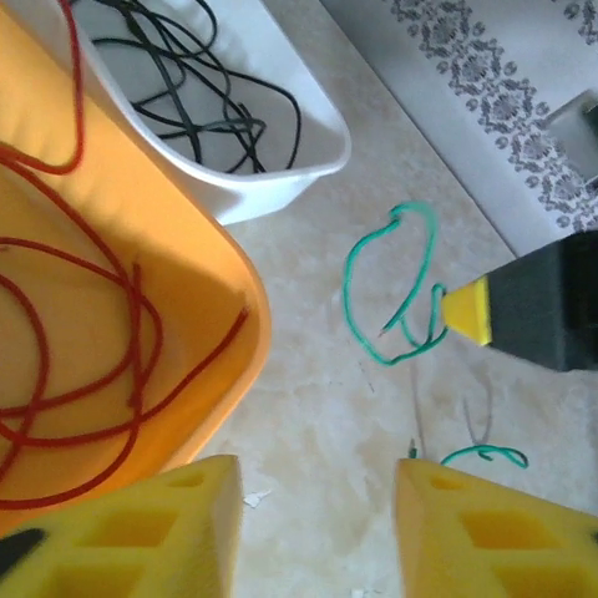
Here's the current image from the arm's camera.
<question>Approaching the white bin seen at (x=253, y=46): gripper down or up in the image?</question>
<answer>up</answer>
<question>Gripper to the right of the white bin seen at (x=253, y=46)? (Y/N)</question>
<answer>Y</answer>
